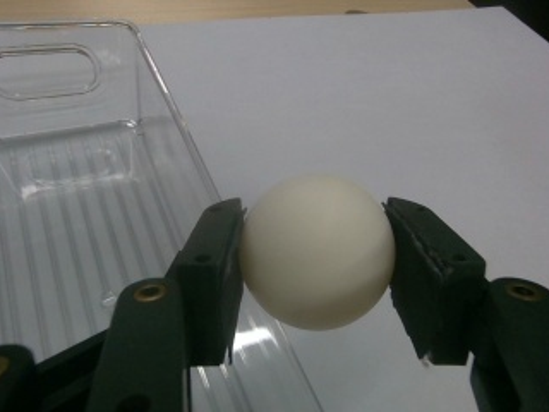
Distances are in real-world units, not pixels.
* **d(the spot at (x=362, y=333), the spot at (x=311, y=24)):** 32.0 centimeters
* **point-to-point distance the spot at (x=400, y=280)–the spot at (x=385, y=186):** 20.7 centimeters
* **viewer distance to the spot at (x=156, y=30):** 32.6 centimeters
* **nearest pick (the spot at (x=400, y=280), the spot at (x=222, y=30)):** the spot at (x=400, y=280)
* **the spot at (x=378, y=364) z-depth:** 20.3 centimeters
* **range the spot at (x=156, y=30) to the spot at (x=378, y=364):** 31.4 centimeters
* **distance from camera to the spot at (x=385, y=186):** 28.2 centimeters
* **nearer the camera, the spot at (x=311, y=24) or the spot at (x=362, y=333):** the spot at (x=362, y=333)
